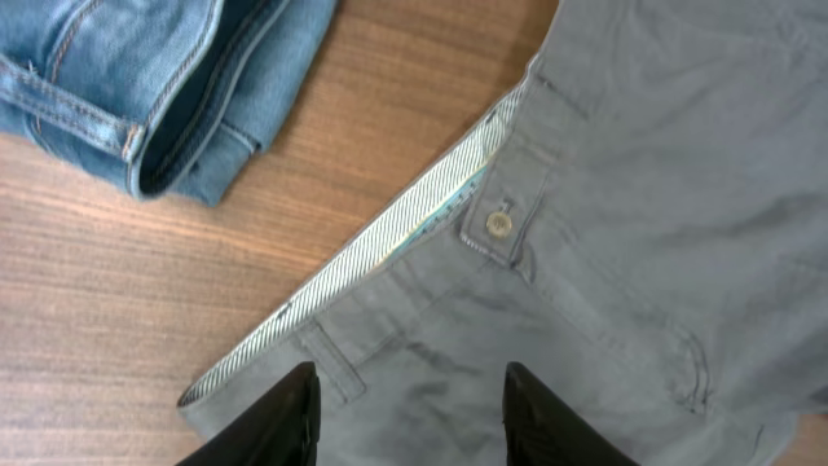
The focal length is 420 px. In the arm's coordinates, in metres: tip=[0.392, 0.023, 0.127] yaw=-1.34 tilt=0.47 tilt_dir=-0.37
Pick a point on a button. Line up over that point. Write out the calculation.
Button: pixel (498, 221)
Where the gripper would land: (342, 277)
Gap right in the picture ≈ 0.092 m
Gap up in the picture ≈ 0.030 m
Picture right, in the arm's axes = (cos(yaw), sin(yaw)) = (cos(-1.34), sin(-1.34)) = (0.229, -0.973)
Picture up, in the arm's axes = (-sin(yaw), cos(yaw)) = (0.973, 0.229)
Move = gap right · picture right + gap up · picture up = 0.092 · (0.229, -0.973) + 0.030 · (0.973, 0.229) = (0.050, -0.083) m
Goal = tip + move = (0.392, 0.023) + (0.050, -0.083) = (0.442, -0.060) m
Distance to move = √(0.050² + (-0.083)²) = 0.097 m
Lined up before the move (within 0.02 m)? 0.097 ≥ 0.02, so no
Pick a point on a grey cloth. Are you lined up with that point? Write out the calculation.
Grey cloth: pixel (644, 290)
Where the gripper would land: (342, 277)
Gap right in the picture ≈ 0.204 m
Gap up in the picture ≈ -0.017 m
Picture right, in the arm's axes = (cos(yaw), sin(yaw)) = (cos(-1.34), sin(-1.34)) = (0.229, -0.973)
Picture up, in the arm's axes = (-sin(yaw), cos(yaw)) = (0.973, 0.229)
Move = gap right · picture right + gap up · picture up = 0.204 · (0.229, -0.973) + (-0.017) · (0.973, 0.229) = (0.030, -0.202) m
Goal = tip + move = (0.392, 0.023) + (0.030, -0.202) = (0.422, -0.179) m
Distance to move = √(0.030² + (-0.202)²) = 0.204 m
Lined up (within 0.02 m)? 0.204 ≥ 0.02, so no
